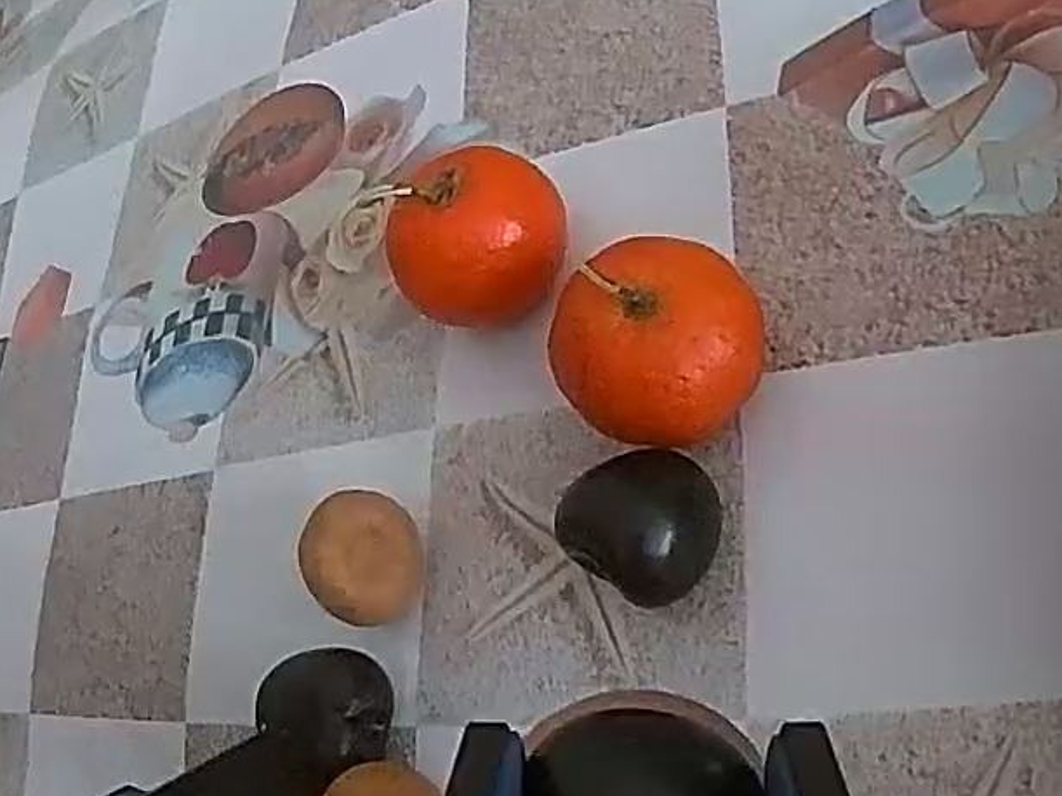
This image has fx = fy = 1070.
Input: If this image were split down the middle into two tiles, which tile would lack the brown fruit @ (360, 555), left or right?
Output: Right
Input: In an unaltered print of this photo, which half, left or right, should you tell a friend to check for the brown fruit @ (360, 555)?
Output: Left
